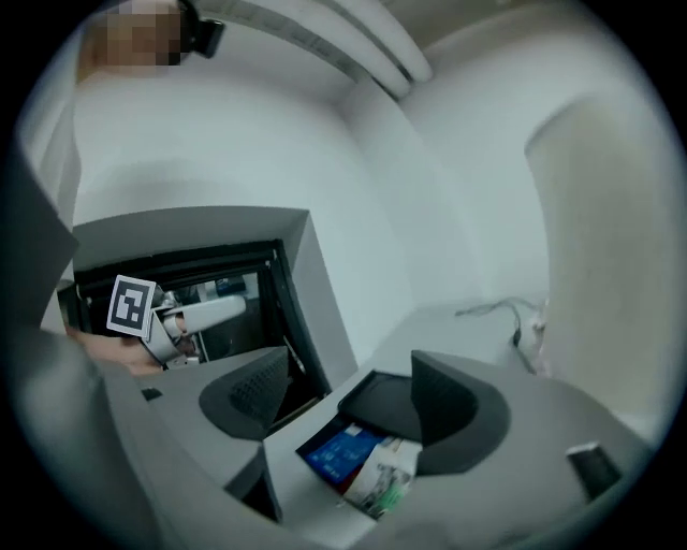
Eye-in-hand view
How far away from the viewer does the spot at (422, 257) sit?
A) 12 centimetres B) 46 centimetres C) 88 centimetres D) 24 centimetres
C
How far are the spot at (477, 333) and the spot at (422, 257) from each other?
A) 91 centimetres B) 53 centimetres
B
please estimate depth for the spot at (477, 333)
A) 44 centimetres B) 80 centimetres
A
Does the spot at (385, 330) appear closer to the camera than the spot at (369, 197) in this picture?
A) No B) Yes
B
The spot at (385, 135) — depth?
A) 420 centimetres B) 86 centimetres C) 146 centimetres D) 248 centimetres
B
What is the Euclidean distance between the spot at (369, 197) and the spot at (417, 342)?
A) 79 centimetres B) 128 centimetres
A
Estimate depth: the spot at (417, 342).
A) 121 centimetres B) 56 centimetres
B
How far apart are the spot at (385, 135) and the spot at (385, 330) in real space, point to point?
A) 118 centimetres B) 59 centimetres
A
